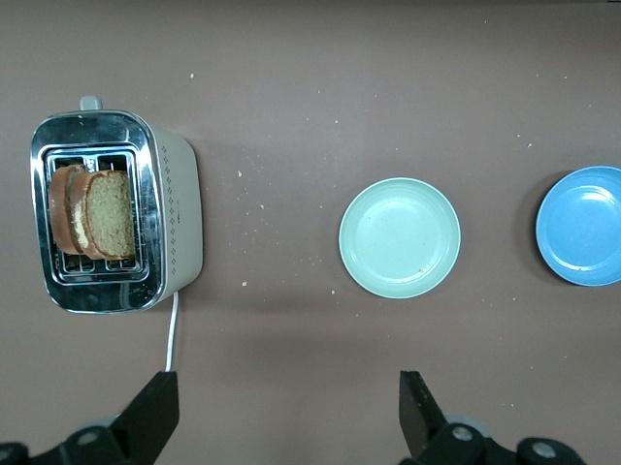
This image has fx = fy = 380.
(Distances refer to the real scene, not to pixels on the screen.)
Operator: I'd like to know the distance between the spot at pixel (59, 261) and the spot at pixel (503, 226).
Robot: roughly 65.7 cm
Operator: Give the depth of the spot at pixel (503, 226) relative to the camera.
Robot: roughly 63.3 cm
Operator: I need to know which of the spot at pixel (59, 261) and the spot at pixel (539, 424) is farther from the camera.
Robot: the spot at pixel (539, 424)
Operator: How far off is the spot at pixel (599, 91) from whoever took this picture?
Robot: roughly 61.3 cm
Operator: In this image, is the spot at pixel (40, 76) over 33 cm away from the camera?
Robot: yes
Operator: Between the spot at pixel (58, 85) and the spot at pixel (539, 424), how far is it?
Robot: roughly 100.7 cm
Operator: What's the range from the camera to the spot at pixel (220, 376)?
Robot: roughly 65.5 cm
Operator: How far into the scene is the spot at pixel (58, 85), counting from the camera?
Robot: roughly 61.1 cm
